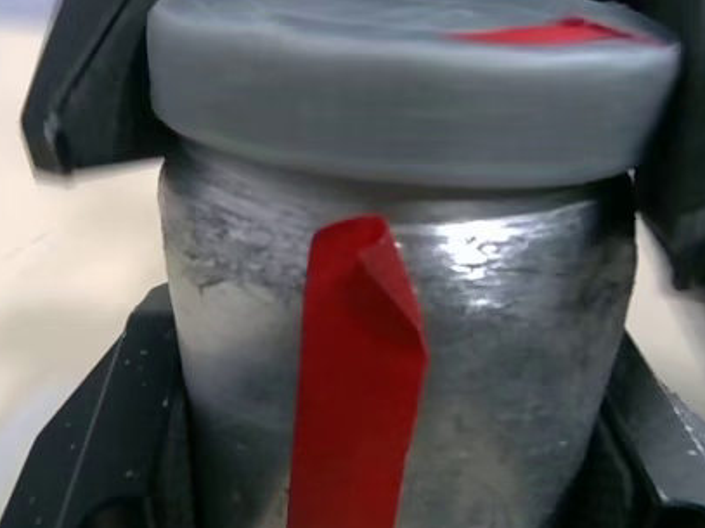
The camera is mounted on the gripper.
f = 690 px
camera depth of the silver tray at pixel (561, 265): No silver tray visible.
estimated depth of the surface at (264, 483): 0.064 m.
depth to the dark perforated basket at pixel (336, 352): No dark perforated basket in this image.
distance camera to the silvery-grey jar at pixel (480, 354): 0.058 m.
